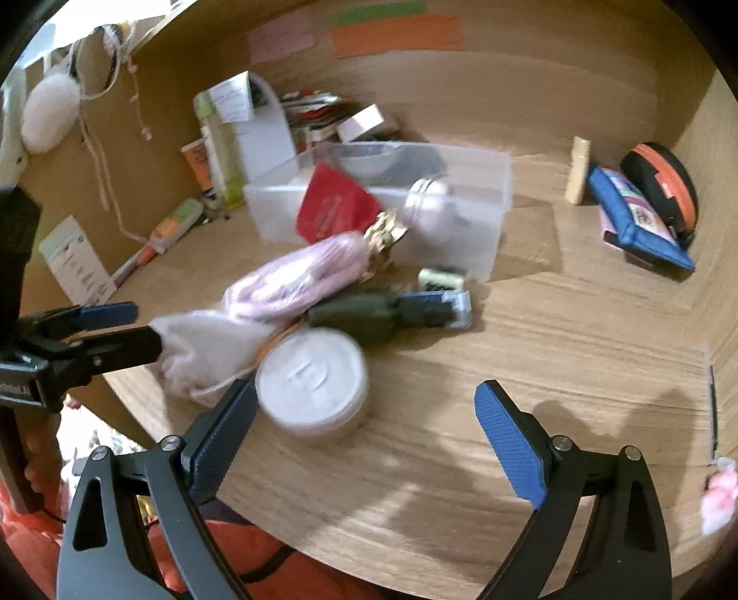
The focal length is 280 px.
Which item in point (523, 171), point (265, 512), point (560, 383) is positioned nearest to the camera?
point (265, 512)

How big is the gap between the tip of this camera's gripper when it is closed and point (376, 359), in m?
0.061

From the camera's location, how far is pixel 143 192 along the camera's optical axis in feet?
1.108

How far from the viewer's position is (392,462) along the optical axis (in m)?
0.138

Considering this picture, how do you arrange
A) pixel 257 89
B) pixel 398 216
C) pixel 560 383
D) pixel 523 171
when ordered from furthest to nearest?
1. pixel 523 171
2. pixel 257 89
3. pixel 398 216
4. pixel 560 383

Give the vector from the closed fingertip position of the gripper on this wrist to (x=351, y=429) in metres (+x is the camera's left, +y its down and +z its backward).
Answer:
(0.009, 0.032, -0.021)

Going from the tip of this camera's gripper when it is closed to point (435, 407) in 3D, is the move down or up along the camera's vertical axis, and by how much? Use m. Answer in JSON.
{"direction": "down", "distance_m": 0.023}

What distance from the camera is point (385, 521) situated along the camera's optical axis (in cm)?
11.5

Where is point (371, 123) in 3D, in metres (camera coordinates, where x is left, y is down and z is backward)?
(-0.009, -0.258, -0.341)

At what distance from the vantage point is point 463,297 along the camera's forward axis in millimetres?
196

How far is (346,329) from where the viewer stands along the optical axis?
17.8cm

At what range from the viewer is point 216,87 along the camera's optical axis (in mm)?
281

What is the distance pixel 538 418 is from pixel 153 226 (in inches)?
22.04

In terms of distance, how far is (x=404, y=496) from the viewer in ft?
0.404

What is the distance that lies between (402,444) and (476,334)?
0.308 ft

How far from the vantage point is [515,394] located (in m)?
0.154

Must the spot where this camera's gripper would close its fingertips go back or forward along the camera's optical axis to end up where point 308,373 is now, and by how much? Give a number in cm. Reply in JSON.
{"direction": "forward", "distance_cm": 2.3}

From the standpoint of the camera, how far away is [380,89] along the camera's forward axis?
0.355 m

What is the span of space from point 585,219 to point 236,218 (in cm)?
50.8

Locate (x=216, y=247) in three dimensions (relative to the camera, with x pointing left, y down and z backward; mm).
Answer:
(201, -81, -343)

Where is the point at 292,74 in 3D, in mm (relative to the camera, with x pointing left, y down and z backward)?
(129, -414, -370)

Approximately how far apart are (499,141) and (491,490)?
0.437m

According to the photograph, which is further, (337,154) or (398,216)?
(337,154)

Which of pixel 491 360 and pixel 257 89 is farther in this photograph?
pixel 257 89

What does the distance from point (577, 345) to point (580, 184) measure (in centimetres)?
26.8

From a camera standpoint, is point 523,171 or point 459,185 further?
point 523,171
